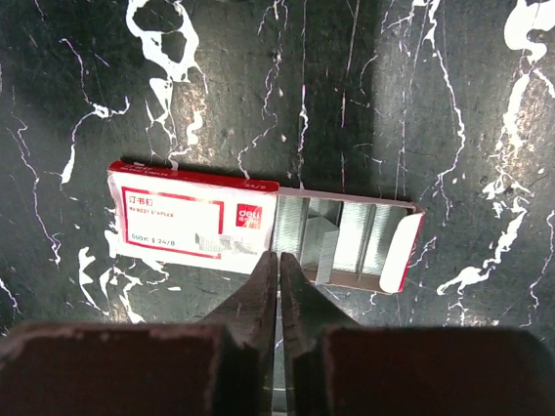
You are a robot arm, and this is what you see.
Operator: For this image, determine the depth of the surface at [29, 194].
A) 60.6 inches B) 29.2 inches C) 6.8 inches D) 14.1 inches
Robot: C)
Operator: Estimate the camera's range to the surface at [404, 313].
A) 10.2 inches B) 7.0 inches
Robot: B)
Operator: How far away does the surface at [83, 289] sit from the point where this was shot?
A) 7.5 inches B) 3.6 inches
Robot: A)
Operator: Find the depth of the surface at [146, 128].
A) 11.3 inches B) 6.1 inches
Robot: B)
Operator: the depth at the surface at [389, 138]?
A) 24.2 inches B) 2.8 inches C) 11.8 inches D) 5.7 inches
Robot: D)
Operator: From where this photo was taken, how far away is the surface at [198, 76]?
A) 11.9 inches B) 5.7 inches C) 25.1 inches D) 52.8 inches
Robot: B)
Operator: From the camera, how far is the surface at [327, 130]?
A) 11.9 inches B) 5.8 inches
Robot: B)
